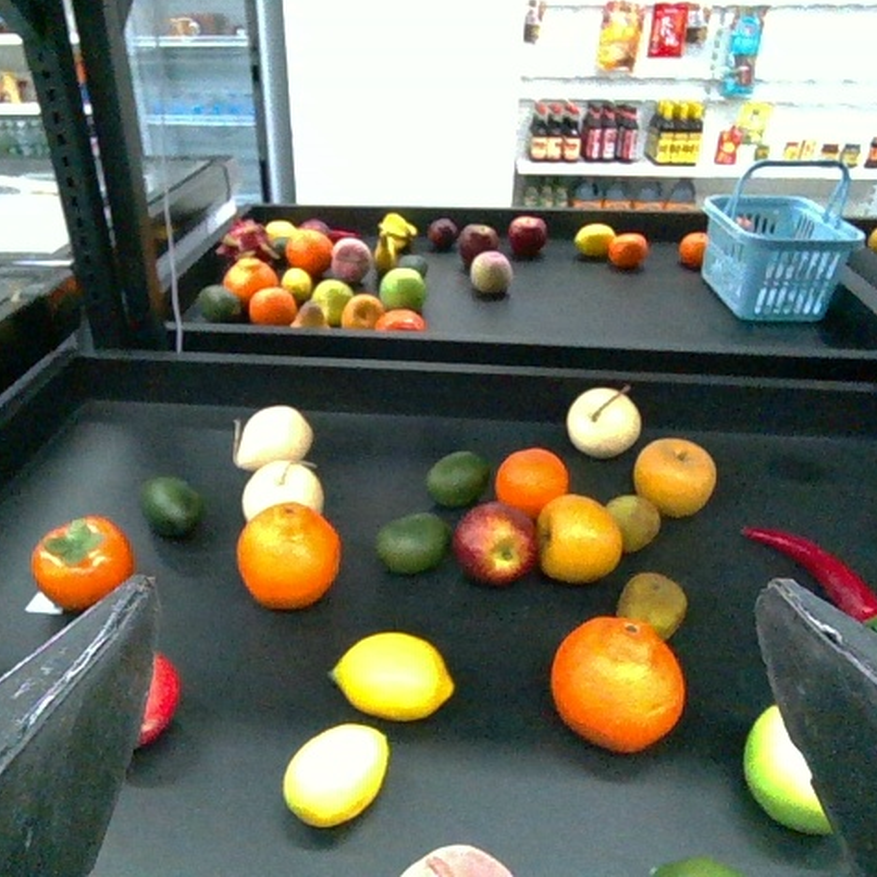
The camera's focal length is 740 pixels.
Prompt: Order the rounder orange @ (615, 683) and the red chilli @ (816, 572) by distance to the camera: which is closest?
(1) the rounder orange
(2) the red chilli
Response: (1)

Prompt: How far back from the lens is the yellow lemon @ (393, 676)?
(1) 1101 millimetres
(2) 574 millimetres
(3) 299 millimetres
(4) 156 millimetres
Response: (2)

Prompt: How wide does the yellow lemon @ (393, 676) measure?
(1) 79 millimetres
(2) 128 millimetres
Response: (1)

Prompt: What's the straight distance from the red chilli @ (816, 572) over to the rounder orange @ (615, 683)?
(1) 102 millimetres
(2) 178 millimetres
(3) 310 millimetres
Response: (3)

